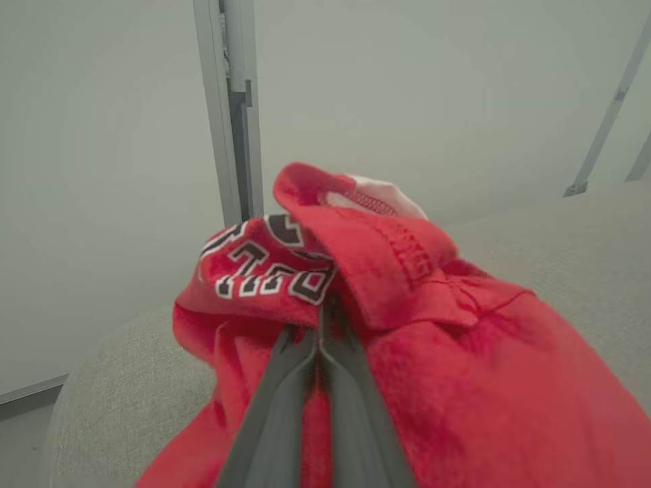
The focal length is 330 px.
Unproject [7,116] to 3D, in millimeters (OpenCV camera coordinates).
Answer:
(-356, -143, 358)

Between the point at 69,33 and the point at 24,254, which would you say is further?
the point at 24,254

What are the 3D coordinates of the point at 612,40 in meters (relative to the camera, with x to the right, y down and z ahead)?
(0.648, -0.461, 0.775)

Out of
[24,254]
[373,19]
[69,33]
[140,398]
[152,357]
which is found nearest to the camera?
[140,398]

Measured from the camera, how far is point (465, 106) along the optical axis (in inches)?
26.52

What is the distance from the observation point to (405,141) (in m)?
0.65

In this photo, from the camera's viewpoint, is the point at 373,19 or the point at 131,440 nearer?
the point at 131,440

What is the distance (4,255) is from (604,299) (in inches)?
26.86

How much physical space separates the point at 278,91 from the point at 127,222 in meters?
0.29

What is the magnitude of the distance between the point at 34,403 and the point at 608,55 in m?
1.41

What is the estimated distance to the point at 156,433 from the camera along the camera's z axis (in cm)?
18.5

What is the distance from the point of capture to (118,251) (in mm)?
489

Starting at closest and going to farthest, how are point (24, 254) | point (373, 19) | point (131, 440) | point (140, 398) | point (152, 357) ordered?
point (131, 440), point (140, 398), point (152, 357), point (24, 254), point (373, 19)

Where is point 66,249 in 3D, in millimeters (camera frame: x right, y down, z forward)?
(-364, 8, 449)

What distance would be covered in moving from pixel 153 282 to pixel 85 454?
389 mm

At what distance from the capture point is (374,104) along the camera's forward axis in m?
0.59

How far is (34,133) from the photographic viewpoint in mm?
378

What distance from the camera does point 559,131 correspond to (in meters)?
0.85

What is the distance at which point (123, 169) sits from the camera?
0.45 metres

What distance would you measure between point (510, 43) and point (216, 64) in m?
0.54

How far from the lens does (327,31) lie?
49.5cm

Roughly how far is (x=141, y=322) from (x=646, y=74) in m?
1.23

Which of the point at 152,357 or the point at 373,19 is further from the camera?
the point at 373,19
